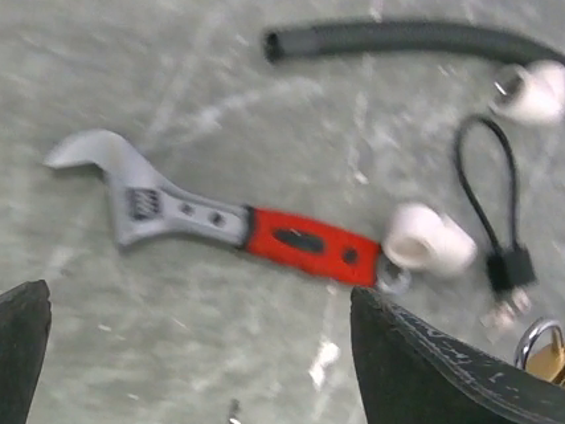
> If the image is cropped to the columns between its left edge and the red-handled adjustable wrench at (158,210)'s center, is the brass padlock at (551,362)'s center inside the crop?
no
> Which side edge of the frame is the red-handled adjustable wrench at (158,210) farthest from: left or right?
right
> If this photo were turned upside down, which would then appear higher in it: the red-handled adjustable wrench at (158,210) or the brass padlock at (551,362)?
the brass padlock
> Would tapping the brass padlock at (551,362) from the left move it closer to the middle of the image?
no
